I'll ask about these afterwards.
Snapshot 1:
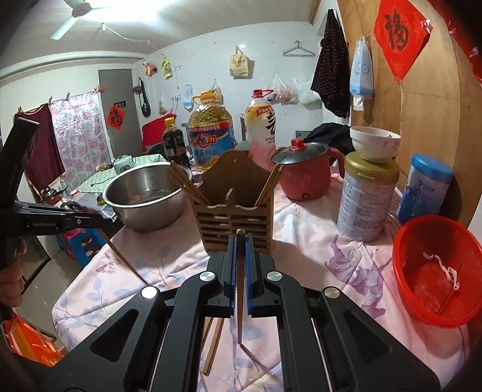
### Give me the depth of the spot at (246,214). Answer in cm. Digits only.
31.5

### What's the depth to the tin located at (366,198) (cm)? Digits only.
30.5

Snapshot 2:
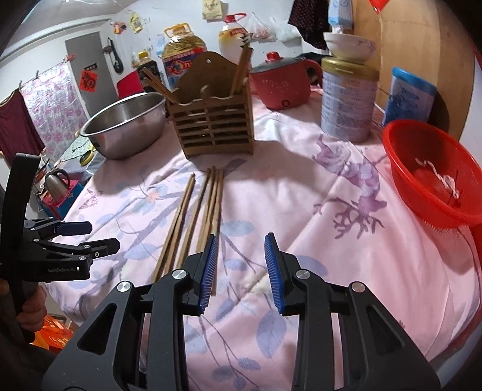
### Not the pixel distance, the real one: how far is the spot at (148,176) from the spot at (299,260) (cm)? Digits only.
31.9

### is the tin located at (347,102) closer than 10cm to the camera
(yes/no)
No.

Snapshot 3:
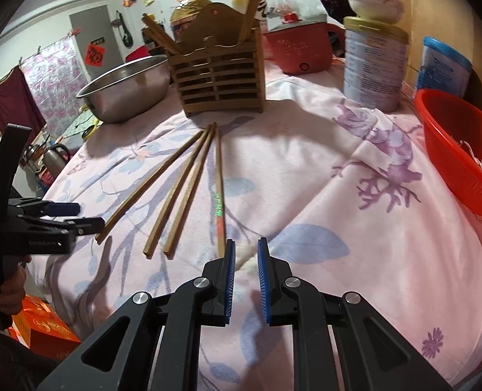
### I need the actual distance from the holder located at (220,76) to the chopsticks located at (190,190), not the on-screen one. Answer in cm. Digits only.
18.8

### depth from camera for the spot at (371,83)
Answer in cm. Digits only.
24.5

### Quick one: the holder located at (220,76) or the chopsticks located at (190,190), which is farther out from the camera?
holder

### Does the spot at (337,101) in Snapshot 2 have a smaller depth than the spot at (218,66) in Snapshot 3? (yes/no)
No.

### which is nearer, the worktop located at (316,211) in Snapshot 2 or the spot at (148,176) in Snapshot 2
worktop located at (316,211) in Snapshot 2

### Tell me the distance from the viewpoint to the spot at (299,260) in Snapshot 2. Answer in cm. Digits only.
19.6

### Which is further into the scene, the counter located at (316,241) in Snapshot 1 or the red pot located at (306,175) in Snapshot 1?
red pot

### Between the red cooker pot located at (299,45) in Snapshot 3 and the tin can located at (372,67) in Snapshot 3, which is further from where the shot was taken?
red cooker pot

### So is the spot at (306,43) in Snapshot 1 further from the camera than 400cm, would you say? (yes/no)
No.

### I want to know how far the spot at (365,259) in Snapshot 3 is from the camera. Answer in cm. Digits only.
12.9

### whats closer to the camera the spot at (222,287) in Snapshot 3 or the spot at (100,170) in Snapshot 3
spot at (222,287) in Snapshot 3

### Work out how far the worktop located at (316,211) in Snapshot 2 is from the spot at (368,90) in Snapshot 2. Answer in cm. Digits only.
26.6

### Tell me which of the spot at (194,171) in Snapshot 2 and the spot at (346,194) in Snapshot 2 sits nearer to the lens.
spot at (346,194) in Snapshot 2

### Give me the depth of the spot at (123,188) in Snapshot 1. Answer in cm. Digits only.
51.8

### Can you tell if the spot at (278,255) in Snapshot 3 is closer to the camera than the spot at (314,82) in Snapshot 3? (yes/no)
Yes.

